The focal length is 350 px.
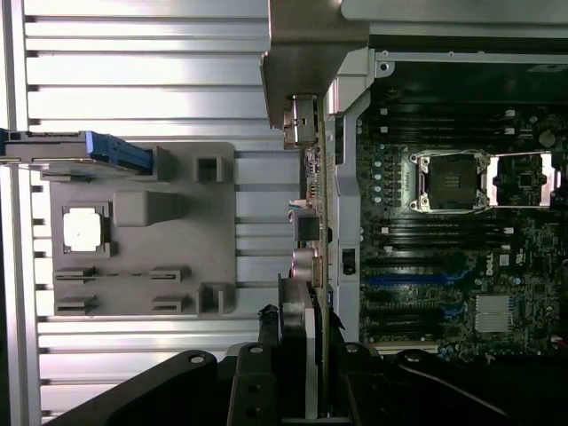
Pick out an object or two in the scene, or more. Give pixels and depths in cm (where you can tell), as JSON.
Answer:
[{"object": "gpu", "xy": [309, 222]}, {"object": "motherboard", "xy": [461, 266], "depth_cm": 41.7}]

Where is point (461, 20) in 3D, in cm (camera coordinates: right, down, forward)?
(21.8, -24.1, 42.4)

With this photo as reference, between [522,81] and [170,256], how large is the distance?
41.3cm

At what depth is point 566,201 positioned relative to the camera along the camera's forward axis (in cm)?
41.5

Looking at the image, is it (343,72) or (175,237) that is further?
(175,237)

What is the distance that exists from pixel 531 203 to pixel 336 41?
0.431 m

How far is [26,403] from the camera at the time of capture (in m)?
0.431

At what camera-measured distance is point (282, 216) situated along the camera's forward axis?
1.407 ft

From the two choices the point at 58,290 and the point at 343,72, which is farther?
the point at 58,290

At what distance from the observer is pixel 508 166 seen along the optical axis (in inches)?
16.26

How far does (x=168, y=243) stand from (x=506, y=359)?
0.435 meters

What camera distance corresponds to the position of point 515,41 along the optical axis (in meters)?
0.257

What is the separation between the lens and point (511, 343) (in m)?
0.425

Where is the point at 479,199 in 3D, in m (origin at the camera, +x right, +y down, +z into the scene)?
(0.231, -0.021, 0.409)

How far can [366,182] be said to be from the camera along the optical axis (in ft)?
1.342

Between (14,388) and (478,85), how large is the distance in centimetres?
62.5

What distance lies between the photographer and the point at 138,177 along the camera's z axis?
379mm

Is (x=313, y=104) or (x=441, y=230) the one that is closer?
(x=313, y=104)
